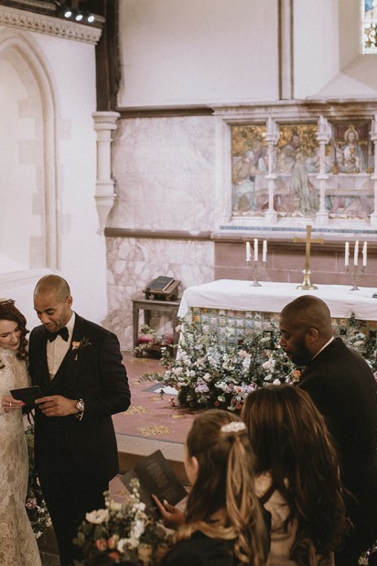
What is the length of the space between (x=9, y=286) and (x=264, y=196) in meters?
3.00

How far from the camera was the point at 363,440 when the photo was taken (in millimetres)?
3113

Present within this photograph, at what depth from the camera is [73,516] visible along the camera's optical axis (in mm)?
3819

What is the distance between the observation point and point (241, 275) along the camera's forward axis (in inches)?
379

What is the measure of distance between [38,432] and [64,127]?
6065mm

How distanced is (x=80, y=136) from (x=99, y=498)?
253 inches

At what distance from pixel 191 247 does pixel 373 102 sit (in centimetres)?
261

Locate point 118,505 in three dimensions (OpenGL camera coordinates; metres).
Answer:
(-0.20, -0.62, -2.43)

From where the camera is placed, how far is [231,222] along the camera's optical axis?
9638 millimetres

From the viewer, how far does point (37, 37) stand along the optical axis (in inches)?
346

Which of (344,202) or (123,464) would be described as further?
(344,202)

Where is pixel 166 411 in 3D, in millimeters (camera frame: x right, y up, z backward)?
(-198, -1117, -7544)

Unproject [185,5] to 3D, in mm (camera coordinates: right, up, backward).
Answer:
(-33, 3149, -9495)

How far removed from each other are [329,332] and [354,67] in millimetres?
6533

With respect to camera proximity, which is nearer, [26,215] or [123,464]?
[123,464]

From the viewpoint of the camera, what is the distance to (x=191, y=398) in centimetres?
747

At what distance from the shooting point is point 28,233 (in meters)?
9.18

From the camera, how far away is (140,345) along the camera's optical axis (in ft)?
31.7

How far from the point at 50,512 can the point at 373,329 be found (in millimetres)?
4363

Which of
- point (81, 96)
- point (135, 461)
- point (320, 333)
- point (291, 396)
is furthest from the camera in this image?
point (81, 96)

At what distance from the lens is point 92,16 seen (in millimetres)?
9279

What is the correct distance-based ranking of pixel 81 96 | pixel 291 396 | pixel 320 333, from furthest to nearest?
pixel 81 96, pixel 320 333, pixel 291 396
